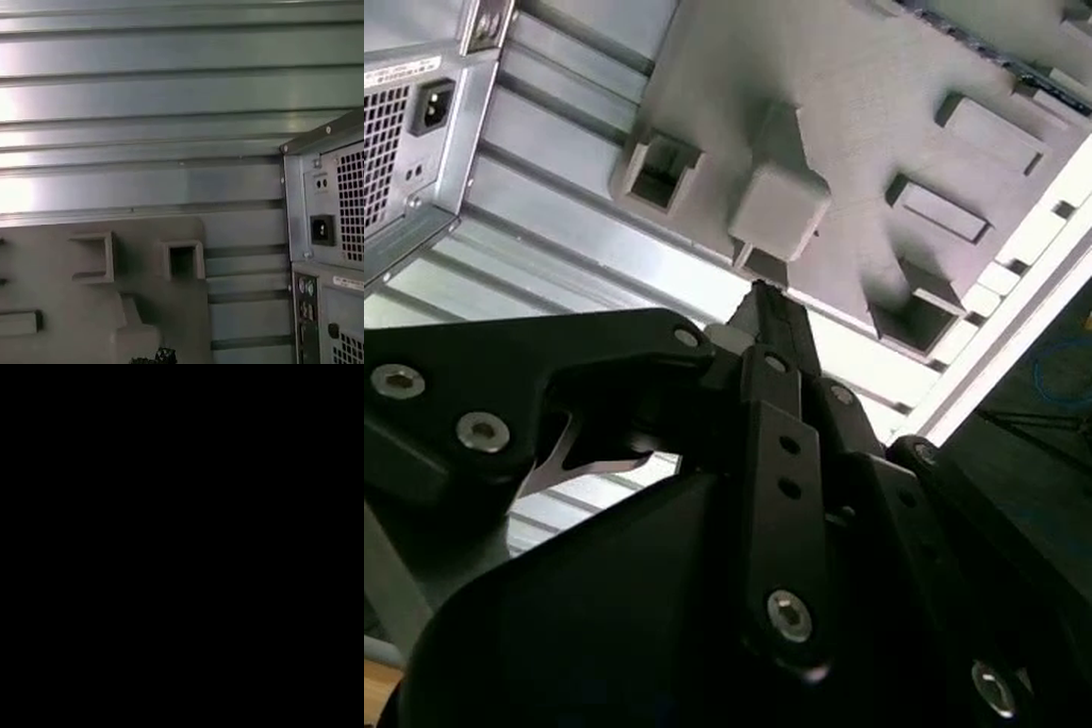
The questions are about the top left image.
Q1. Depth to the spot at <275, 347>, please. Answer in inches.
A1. It's roughly 14.6 inches from the lens.

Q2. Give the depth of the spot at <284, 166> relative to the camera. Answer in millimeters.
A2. 379 millimeters from the camera.

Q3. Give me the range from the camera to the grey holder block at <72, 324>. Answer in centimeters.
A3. Depth: 33.6 centimeters.

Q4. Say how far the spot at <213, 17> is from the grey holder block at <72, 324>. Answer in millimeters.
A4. That's roughly 294 millimeters.

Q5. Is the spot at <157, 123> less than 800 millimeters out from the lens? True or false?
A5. true

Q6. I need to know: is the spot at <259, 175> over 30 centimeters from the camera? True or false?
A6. true

